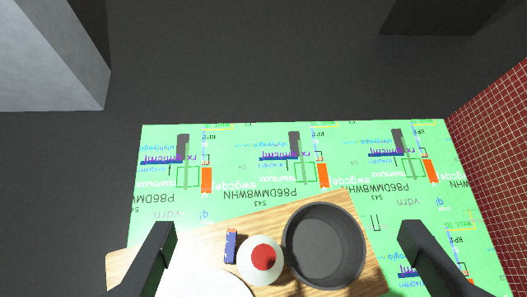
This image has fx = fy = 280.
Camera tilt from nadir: 25°
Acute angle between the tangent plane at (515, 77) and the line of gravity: 0°
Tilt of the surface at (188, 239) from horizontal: 0°
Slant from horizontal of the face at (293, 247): 0°
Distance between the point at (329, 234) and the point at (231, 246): 0.200m
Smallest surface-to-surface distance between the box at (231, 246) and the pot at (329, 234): 0.077m
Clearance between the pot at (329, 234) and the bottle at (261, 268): 0.012m
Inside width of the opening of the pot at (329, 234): 0.131m
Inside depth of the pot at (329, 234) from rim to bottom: 0.072m
